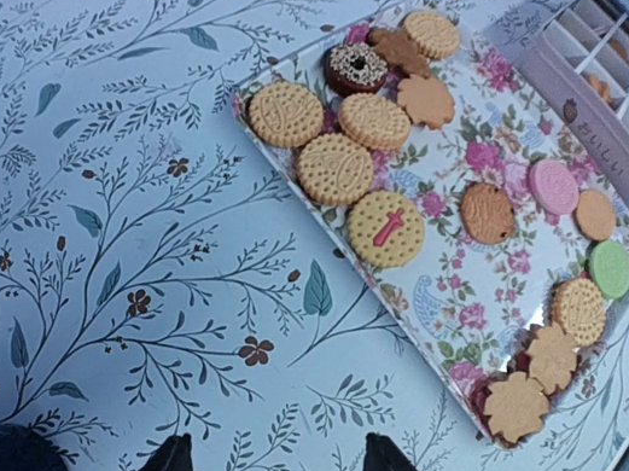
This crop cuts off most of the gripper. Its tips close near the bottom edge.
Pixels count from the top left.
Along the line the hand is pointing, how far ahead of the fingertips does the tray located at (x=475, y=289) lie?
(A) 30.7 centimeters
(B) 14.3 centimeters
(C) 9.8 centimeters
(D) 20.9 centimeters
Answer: (B)
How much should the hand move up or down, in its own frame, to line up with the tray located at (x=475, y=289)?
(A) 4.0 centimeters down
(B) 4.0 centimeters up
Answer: (A)
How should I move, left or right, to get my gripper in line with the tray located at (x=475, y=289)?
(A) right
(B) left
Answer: (A)
